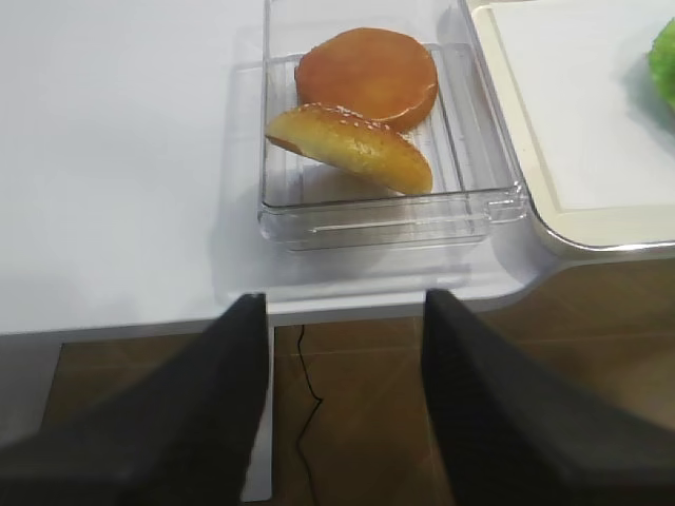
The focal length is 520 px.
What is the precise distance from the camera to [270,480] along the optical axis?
37.44 inches

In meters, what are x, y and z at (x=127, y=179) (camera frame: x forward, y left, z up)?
(0.349, 0.142, 0.033)

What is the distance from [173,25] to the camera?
44.2 cm

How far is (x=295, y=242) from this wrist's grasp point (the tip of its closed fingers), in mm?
155

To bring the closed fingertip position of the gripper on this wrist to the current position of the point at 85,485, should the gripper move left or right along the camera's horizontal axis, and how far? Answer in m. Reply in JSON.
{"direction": "left", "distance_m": 0.025}

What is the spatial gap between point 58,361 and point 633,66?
1181 mm

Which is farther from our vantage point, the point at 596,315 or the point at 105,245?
the point at 596,315

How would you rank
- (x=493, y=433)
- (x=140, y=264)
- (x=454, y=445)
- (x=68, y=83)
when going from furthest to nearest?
(x=68, y=83) > (x=140, y=264) > (x=454, y=445) > (x=493, y=433)

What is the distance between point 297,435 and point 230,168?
791mm

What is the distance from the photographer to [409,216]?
10.19 inches

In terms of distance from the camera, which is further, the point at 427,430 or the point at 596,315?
the point at 596,315

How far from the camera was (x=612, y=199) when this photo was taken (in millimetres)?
309

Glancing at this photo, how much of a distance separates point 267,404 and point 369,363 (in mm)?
222

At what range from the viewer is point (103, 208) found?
1.105 feet

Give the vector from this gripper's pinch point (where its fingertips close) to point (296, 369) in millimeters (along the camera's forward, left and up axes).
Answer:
(953, 88, -264)

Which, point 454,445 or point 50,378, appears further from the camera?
point 50,378

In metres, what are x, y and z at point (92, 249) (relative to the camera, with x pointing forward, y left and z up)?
(0.319, 0.151, -0.013)

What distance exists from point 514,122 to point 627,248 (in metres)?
0.114

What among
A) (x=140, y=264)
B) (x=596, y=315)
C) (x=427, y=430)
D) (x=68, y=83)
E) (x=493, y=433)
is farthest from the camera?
(x=596, y=315)

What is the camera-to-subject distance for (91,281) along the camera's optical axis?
30.5cm

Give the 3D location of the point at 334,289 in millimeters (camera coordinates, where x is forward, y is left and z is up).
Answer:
(292, 2, -34)

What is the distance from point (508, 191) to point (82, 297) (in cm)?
24.3

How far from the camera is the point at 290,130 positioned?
0.832 ft

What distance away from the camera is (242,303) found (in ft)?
0.361

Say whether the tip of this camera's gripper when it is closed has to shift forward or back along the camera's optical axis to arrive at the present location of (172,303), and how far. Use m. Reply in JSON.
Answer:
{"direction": "forward", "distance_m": 0.173}

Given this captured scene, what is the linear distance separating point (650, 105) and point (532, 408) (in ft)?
1.149

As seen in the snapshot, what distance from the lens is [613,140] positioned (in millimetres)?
335
